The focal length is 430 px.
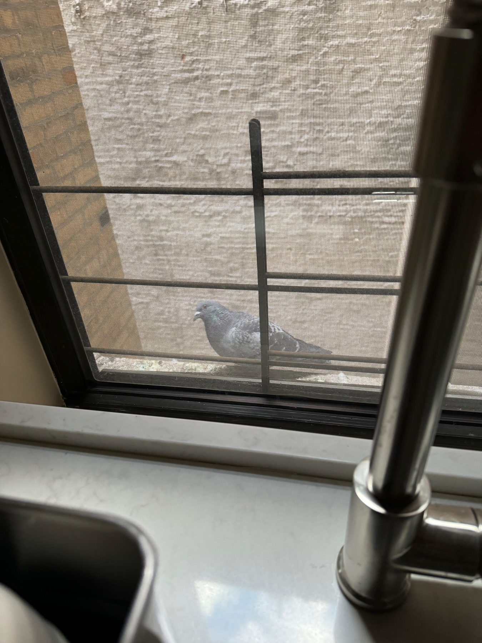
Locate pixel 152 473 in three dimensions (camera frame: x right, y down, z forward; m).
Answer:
(-0.09, 0.16, 0.46)

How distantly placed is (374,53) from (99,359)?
0.75 meters

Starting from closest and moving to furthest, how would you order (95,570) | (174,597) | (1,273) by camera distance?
(174,597), (95,570), (1,273)

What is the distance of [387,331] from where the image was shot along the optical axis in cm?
79

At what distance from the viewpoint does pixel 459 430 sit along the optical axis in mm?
703

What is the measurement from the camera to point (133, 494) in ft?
1.44

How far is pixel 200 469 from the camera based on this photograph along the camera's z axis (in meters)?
0.46

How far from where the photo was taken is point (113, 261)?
33.1 inches

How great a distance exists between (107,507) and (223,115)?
0.54 metres

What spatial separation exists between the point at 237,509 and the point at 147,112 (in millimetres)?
563

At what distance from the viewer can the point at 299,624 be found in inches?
13.5

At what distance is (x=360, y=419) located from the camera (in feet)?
2.50

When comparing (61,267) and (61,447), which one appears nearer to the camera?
(61,447)

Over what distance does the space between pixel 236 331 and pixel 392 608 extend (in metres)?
0.59

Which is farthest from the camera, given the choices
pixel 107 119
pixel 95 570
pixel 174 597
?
pixel 107 119

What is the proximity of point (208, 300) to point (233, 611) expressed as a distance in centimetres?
56

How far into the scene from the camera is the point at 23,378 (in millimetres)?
854

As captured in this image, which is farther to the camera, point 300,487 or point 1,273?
point 1,273

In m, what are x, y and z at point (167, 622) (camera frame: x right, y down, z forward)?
(-0.06, 0.24, 0.35)

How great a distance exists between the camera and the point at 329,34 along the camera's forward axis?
55cm

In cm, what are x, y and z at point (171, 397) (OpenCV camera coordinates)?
(-14, 15, 87)

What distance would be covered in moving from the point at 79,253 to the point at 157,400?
12.9 inches
